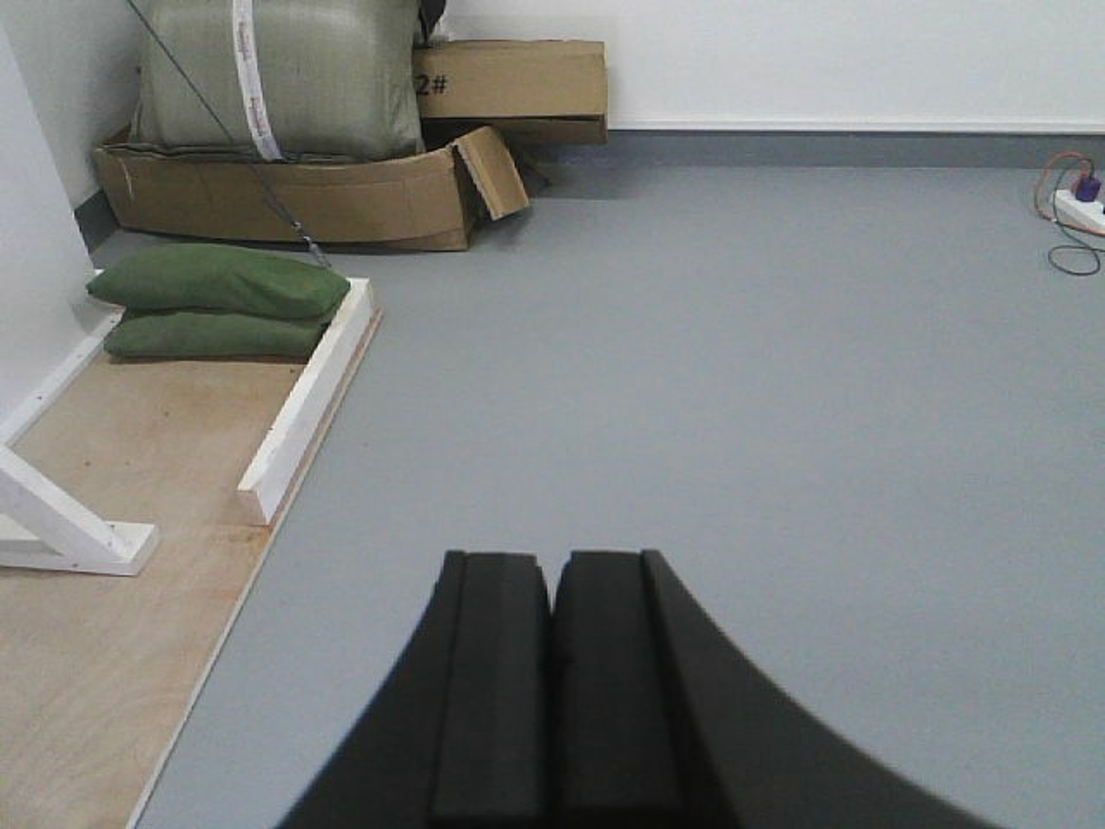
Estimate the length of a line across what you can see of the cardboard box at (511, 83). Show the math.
Actual size ≈ 25.3 cm
Edge pixels: (511, 42), (511, 139)
Size in the image = 139 - 42 = 97 px
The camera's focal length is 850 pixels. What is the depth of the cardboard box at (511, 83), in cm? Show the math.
Distance = focal length × actual size / size in the image = 850 × 25.3 / 97 = 221.7 cm
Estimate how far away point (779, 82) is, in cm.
237.1
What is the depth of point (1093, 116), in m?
2.35
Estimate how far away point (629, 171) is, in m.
2.51
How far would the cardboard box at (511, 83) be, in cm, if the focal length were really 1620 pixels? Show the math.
Distance = focal length × actual size / size in the image = 1620 × 25.3 / 97 = 422.5 cm
